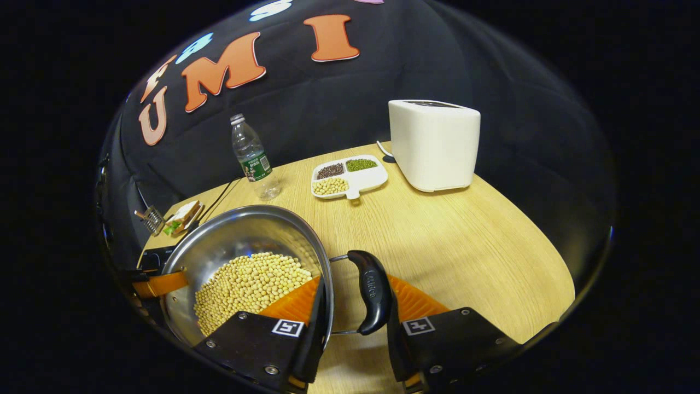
How much distance separates the camera from pixel (345, 241) in inches? Answer: It's about 9.0 in away.
How much distance separates the camera from pixel (314, 131) in inches? Answer: It's about 20.7 in away.
How much distance separates the camera from pixel (350, 71) in inches? Answer: It's about 16.0 in away.
How much distance separates the camera from pixel (493, 221) in inches? Answer: It's about 7.8 in away.
How much distance separates the camera from pixel (304, 154) in inches? Answer: It's about 22.4 in away.
How much distance separates the camera from pixel (322, 100) in inches? Answer: It's about 18.3 in away.
What is the depth value of pixel (296, 150) in inches? Answer: Looks like 21.9 in.
